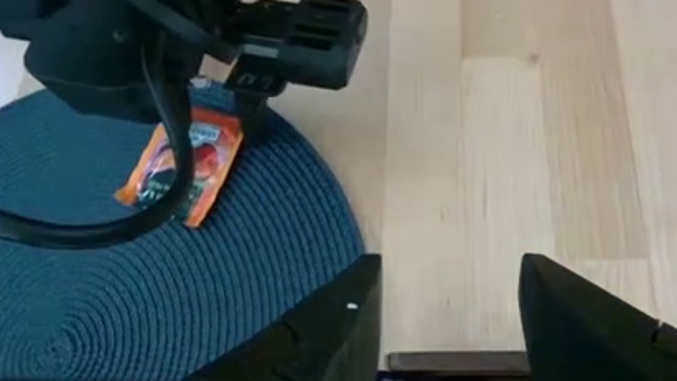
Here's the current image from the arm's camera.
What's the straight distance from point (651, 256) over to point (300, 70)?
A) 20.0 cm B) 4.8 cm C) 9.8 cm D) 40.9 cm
A
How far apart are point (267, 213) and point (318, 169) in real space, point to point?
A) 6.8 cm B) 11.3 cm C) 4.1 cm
C
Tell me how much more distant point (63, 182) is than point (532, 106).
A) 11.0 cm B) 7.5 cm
B
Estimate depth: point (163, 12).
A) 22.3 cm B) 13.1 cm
A
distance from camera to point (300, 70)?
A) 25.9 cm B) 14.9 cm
A
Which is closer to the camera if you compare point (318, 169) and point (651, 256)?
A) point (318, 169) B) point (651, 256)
B
